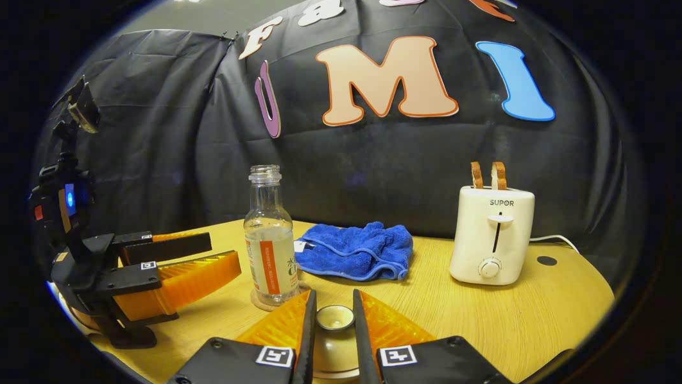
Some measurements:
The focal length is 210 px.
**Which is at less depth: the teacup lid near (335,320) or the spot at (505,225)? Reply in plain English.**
The teacup lid near (335,320).

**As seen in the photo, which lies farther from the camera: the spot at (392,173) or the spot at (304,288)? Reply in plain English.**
The spot at (392,173) is more distant.

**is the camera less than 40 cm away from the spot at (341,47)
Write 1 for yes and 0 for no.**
0

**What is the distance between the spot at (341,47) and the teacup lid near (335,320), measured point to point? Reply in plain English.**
approx 78.5 cm

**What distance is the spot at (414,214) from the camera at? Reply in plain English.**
55.8 cm.

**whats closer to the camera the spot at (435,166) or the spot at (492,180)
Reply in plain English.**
the spot at (492,180)

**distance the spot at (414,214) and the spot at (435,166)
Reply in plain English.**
approx 16.3 cm

